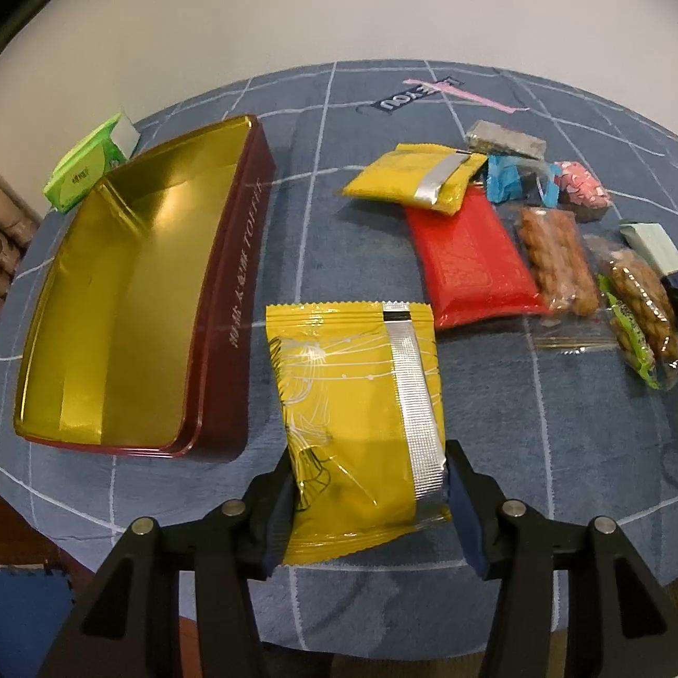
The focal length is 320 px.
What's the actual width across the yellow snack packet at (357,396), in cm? I'd put it at 5.4 cm.
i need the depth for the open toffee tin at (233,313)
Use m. Depth: 0.144 m.
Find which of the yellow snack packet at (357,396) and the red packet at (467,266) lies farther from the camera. The red packet lies farther out.
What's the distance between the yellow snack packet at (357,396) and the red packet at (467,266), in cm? The distance is about 9.5 cm.
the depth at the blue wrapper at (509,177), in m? About 0.175 m from the camera.
